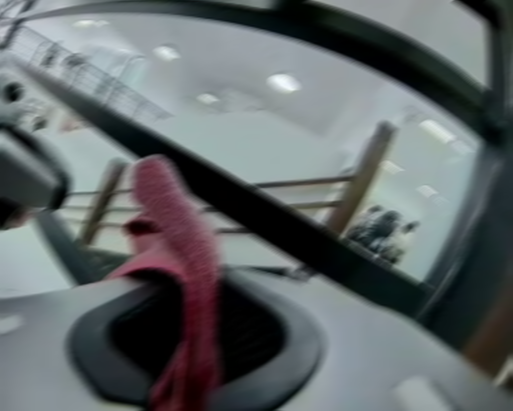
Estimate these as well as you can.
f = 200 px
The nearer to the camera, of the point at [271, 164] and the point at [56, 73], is the point at [271, 164].
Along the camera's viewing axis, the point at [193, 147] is 1.6 meters out.
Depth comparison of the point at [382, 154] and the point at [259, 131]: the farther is the point at [259, 131].
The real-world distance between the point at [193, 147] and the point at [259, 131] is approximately 0.6 meters.
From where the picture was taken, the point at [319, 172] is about 1.4 meters away.
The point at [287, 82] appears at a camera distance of 3.1 meters.
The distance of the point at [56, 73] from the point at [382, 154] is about 6.3 meters.
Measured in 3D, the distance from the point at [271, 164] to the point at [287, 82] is 2.4 meters.
